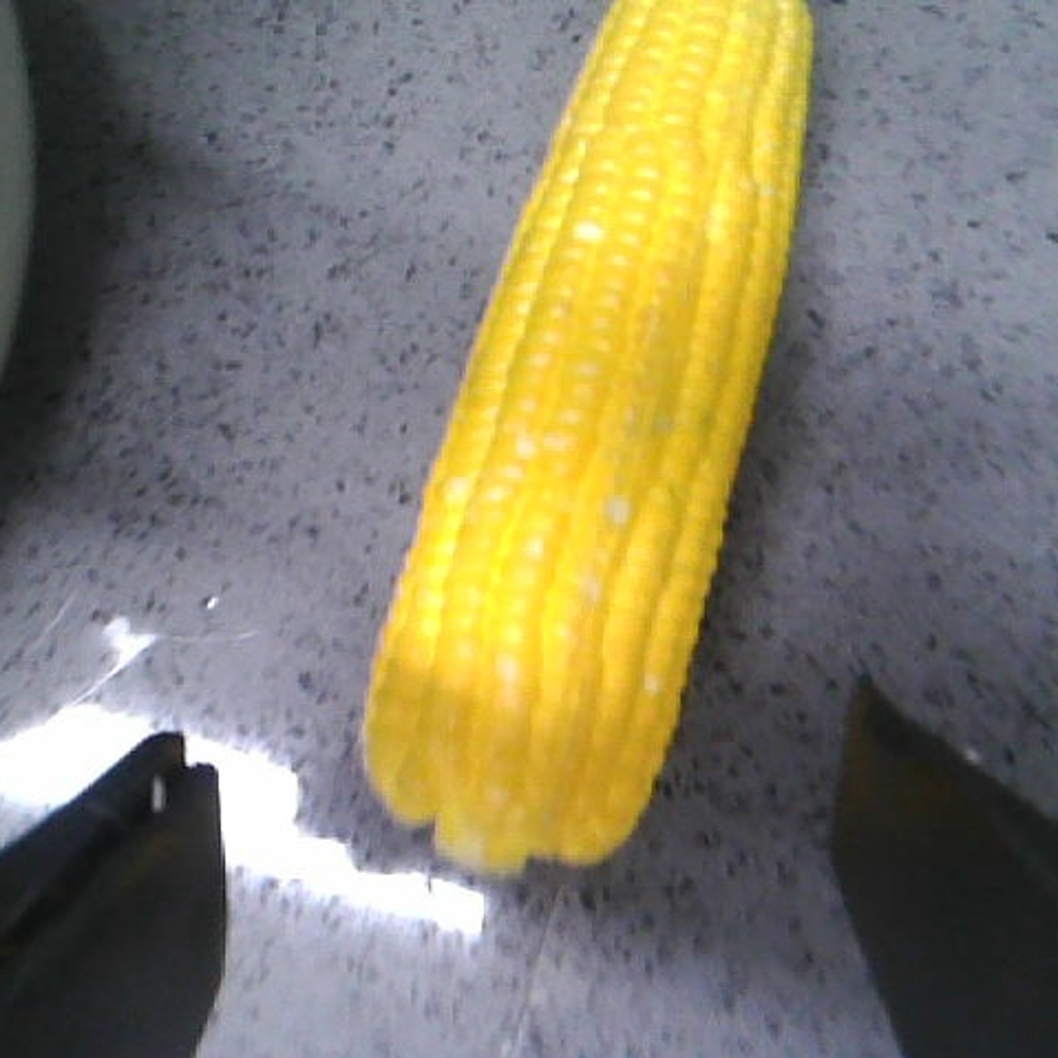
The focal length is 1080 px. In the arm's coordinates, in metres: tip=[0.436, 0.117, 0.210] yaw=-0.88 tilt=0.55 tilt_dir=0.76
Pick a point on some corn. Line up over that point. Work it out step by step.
Corn: at (531, 672)
Where the gripper would land: (541, 777)
Gap right in the image ~ -0.001 m
Gap up in the image ~ 0.015 m
Image right, in the arm's axes = (cos(yaw), sin(yaw)) = (cos(-0.88), sin(-0.88)) = (0.637, -0.771)
Image up, in the arm's axes = (-sin(yaw), cos(yaw)) = (0.771, 0.637)
Move = gap right * image right + gap up * image up = -0.001 * (0.637, -0.771) + 0.015 * (0.771, 0.637) = (0.011, 0.010) m
Target = tip + move = (0.436, 0.117) + (0.011, 0.010) = (0.447, 0.127) m
Length of the move = sqrt(0.011**2 + 0.010**2) = 0.015 m
Lined up before moving (within 0.02 m)? 0.015 < 0.02, so yes
